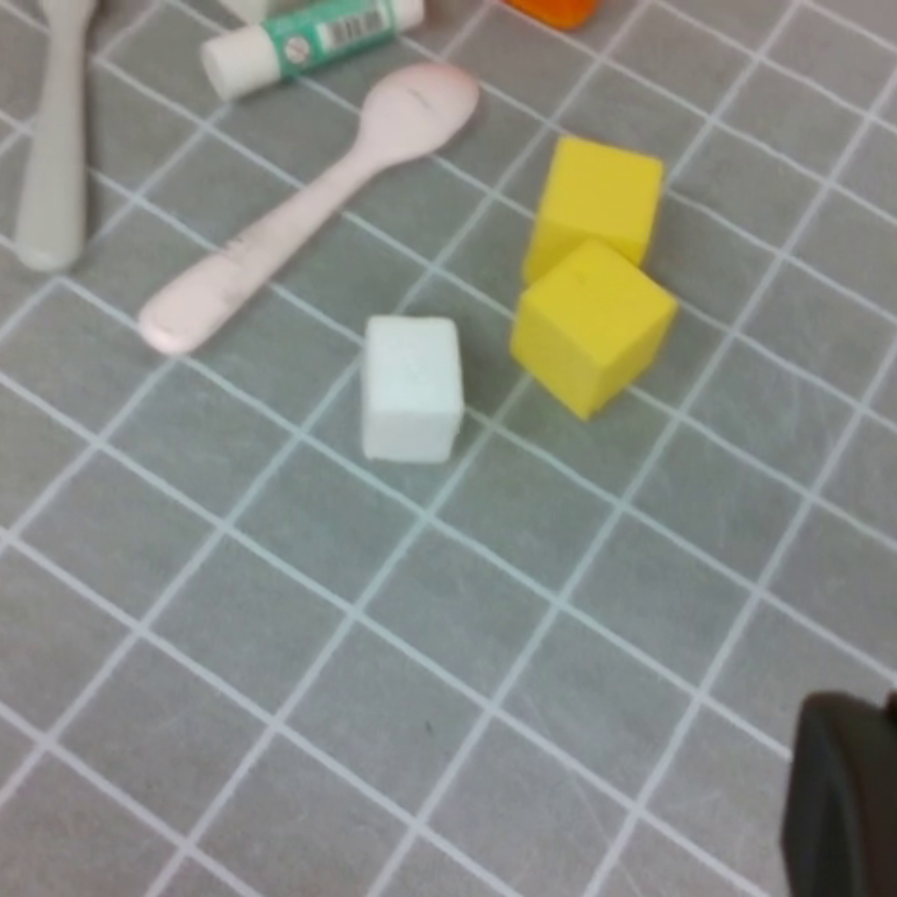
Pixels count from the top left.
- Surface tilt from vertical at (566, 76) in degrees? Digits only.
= 90
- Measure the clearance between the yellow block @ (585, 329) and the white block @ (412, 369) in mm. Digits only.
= 24
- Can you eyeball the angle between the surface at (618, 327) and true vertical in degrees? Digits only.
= 88
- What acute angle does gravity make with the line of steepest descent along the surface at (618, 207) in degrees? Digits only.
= 88
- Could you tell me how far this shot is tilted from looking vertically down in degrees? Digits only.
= 26
